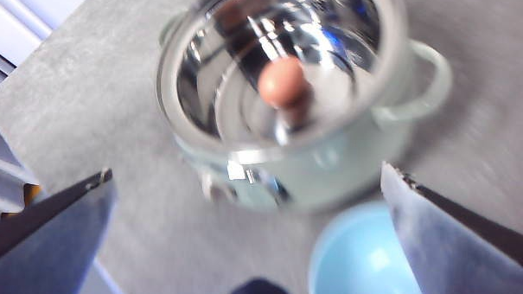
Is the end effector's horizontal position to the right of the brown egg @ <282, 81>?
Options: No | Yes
No
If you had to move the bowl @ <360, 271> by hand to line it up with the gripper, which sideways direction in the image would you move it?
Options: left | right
left
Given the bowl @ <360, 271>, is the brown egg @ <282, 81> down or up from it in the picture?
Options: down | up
up
